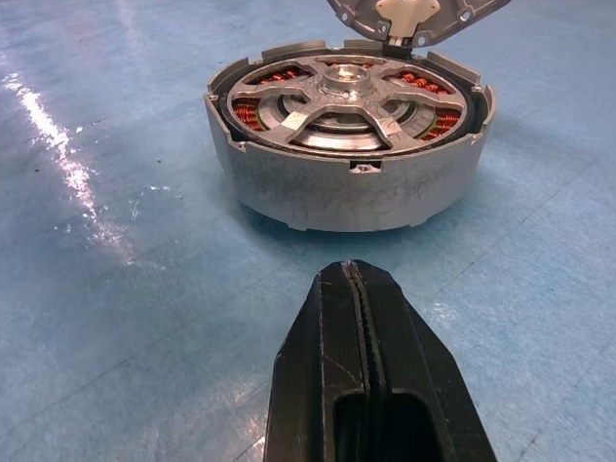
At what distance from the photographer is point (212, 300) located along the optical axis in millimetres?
104

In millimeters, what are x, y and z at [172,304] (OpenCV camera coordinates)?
(-37, 20, 104)

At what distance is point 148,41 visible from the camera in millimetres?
259

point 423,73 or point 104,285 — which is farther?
point 423,73

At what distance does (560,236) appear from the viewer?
11.8 cm

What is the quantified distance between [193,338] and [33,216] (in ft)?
0.271

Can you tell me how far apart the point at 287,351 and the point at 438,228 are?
2.93 inches

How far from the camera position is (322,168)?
9.6 cm

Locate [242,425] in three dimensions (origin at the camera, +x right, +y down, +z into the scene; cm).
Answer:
(-1.4, 4.1, 8.1)

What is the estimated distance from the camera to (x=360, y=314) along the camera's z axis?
0.073m

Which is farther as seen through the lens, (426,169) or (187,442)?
(426,169)

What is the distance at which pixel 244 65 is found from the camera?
5.62 inches

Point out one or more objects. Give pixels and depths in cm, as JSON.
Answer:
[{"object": "motor housing", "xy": [347, 187], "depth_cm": 9.9}, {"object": "spoked rotor", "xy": [347, 98], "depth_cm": 12.4}]

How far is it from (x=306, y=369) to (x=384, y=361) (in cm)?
1.3

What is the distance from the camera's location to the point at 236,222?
12.6cm

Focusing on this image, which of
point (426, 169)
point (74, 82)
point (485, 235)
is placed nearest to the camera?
point (426, 169)

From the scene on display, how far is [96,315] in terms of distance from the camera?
102mm

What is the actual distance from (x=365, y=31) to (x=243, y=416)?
14.2 cm
